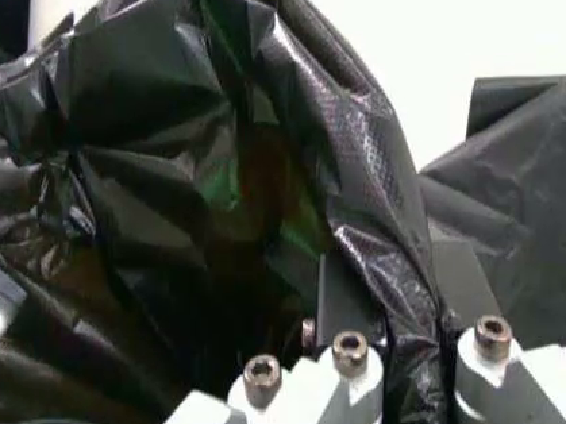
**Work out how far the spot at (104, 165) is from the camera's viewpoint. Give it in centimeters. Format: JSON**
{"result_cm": 15.0}

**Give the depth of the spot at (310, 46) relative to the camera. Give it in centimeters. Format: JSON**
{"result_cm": 12.0}

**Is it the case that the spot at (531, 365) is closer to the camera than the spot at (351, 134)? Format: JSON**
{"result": true}

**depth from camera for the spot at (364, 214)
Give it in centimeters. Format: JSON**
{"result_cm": 10.6}

